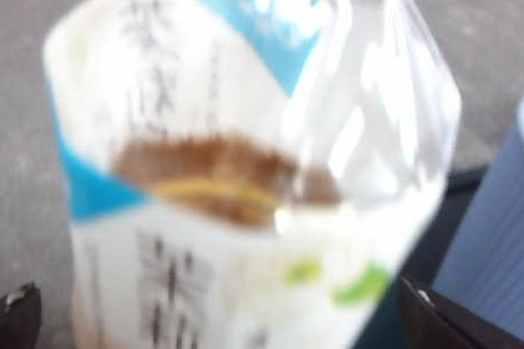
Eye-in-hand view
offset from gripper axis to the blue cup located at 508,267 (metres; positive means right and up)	+0.11, -0.03
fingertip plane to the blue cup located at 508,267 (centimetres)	6
